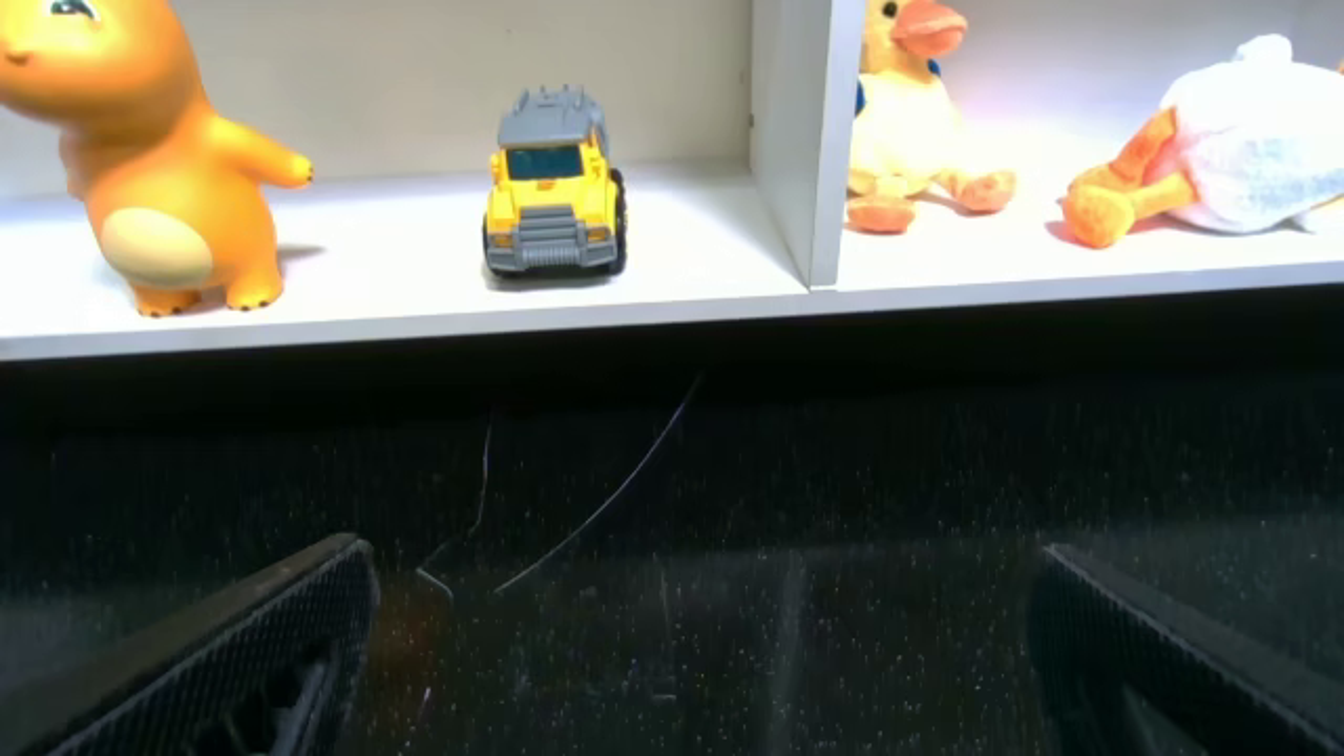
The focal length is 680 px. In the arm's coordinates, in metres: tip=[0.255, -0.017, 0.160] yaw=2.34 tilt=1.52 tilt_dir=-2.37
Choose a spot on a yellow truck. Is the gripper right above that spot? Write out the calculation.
Yellow truck: pixel (555, 185)
Where the gripper would land: below the image
Offset right in the image ≈ -0.057 m
Offset up in the image ≈ 0.223 m
Image right, in the arm's axes = (cos(yaw), sin(yaw)) = (cos(2.34), sin(2.34)) = (-0.696, 0.718)
Image up, in the arm's axes = (-sin(yaw), cos(yaw)) = (-0.718, -0.696)
Move = offset right × image right + offset up × image up = -0.057 × (-0.696, 0.718) + 0.223 × (-0.718, -0.696) = (-0.120, -0.196) m
Goal = tip + move = (0.255, -0.017) + (-0.120, -0.196) = (0.135, -0.213) m
Distance to move = √((-0.120)² + (-0.196)²) = 0.230 m
Lined up (within 0.02 m)? 0.230 ≥ 0.02, so no
